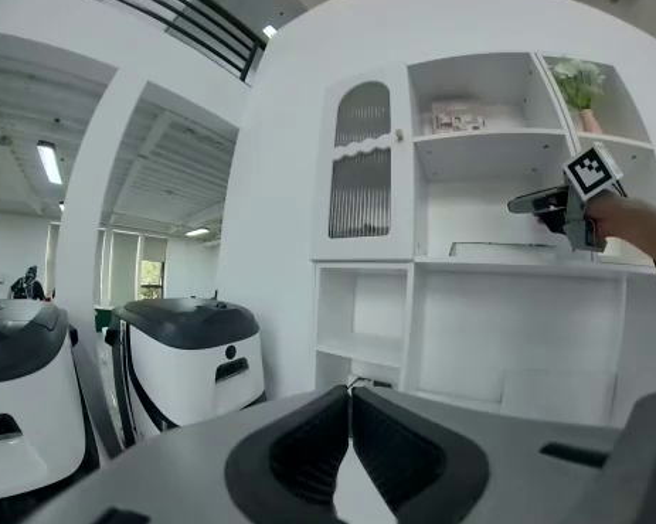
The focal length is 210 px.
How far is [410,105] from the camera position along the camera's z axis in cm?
50.4

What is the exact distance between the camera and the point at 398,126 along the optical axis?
514mm

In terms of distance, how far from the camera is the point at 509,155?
44.2 cm

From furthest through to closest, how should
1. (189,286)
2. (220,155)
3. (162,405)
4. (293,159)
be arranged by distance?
(189,286) → (220,155) → (293,159) → (162,405)

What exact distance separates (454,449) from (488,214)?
74.2cm

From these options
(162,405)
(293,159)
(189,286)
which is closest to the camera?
(162,405)

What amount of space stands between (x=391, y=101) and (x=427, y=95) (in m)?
0.231

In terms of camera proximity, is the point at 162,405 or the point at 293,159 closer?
the point at 162,405

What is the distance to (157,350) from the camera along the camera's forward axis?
0.560 metres

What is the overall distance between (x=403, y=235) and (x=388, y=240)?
0.036 meters

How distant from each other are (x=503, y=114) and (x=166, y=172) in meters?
3.469

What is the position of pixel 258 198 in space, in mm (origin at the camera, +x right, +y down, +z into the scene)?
(-410, -376, 1231)

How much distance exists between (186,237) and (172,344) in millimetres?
6655

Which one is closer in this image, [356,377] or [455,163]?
[455,163]

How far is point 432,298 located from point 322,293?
0.367 meters

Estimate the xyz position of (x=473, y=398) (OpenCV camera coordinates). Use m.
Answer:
(0.476, 0.441, 0.523)

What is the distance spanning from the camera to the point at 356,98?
60.7cm

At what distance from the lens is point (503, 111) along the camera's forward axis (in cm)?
55.4

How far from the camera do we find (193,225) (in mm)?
4738

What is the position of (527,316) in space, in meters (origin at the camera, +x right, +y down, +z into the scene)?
(0.599, 0.151, 0.476)

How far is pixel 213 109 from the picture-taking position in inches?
51.43

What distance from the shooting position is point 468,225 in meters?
0.612

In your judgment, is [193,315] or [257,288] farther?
[257,288]
